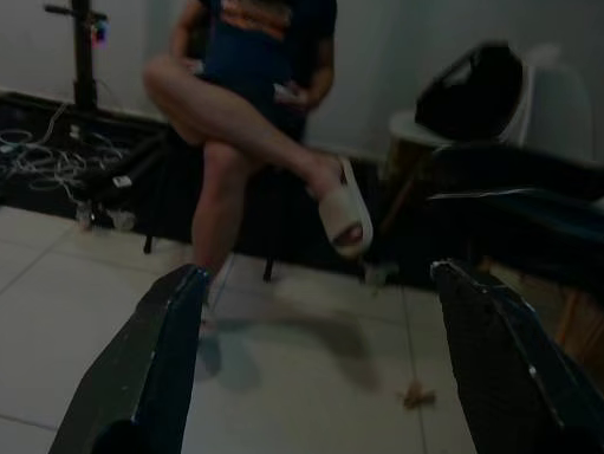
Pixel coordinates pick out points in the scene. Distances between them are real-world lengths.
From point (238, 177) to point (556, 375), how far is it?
39.31 inches

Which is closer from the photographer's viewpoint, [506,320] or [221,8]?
[506,320]

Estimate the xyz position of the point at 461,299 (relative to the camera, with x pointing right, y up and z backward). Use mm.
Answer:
(32, -14, -97)

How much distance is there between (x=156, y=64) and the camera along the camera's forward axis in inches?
39.61

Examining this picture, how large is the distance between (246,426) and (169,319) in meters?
1.004

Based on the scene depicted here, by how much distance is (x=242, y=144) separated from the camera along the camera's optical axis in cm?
101.4

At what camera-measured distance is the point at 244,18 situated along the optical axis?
130.5 centimetres

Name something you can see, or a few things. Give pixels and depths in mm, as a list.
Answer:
- small scrap (416,395): 1154 mm

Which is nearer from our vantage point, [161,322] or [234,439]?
[161,322]

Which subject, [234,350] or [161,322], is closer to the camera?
[161,322]

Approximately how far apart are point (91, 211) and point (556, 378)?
160.9 centimetres

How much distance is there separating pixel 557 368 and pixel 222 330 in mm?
1211

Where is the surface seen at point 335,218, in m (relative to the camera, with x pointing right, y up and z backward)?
(0.067, 0.019, -0.989)

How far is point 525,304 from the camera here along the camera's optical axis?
0.085 metres

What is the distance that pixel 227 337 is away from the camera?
1217 mm

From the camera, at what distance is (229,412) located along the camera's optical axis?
1.025m

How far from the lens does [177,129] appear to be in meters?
1.101

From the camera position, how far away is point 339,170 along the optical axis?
105.1 cm
